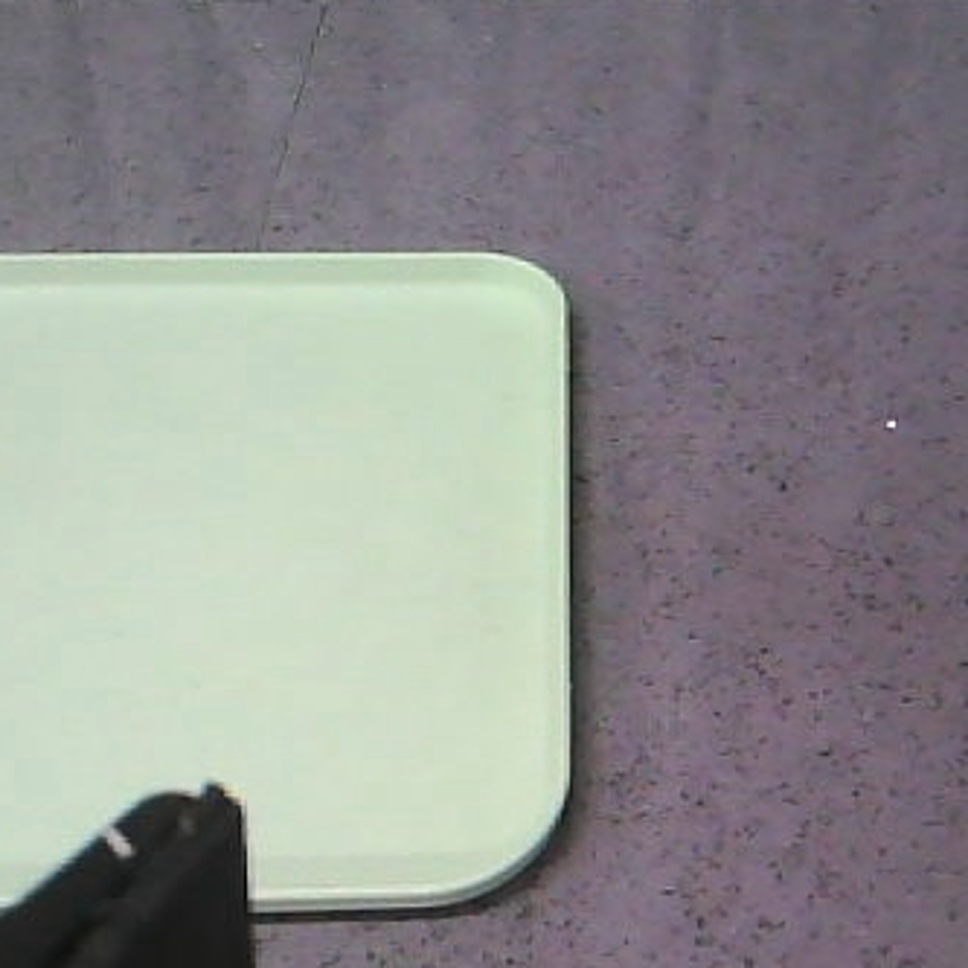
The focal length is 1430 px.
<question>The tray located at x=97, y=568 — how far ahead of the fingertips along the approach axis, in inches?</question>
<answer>11.3 inches.</answer>
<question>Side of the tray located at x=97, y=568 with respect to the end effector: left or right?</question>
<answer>Left.</answer>
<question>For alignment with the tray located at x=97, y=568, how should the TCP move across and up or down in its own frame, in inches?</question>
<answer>Left 6.1 inches, down 3.8 inches.</answer>
